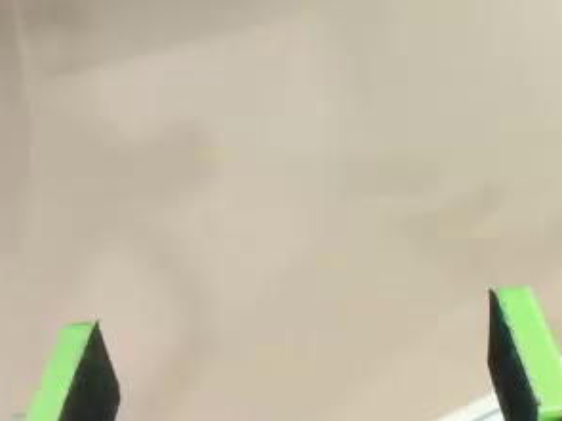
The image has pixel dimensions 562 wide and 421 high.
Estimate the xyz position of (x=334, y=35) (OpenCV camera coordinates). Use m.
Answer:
(0.036, -0.118, 0.456)

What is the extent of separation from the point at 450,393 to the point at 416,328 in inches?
2.80

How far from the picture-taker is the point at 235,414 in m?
0.48

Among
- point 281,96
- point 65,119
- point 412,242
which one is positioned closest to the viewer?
point 65,119

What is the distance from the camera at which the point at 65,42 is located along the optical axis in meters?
0.41

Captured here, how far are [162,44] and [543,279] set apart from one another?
35.7 cm

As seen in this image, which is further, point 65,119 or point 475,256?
point 475,256

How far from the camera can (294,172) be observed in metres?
0.47

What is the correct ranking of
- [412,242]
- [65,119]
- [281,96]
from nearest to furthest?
[65,119] < [281,96] < [412,242]

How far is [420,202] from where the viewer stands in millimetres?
498

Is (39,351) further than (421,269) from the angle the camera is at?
No

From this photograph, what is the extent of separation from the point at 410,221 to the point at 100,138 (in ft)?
0.74

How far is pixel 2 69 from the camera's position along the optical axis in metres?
0.40

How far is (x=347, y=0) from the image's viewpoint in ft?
1.49

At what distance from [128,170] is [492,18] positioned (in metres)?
0.29

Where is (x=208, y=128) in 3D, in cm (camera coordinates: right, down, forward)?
(-4.7, -5.2, 44.2)

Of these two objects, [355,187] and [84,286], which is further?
[355,187]

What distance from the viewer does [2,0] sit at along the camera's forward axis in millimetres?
388

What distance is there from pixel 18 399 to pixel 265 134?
0.25 meters

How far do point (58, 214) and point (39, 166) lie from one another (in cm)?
3.2

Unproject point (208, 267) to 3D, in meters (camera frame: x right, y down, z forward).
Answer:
(-0.048, 0.038, 0.458)

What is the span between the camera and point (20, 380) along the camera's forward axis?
0.43m

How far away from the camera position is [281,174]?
462mm
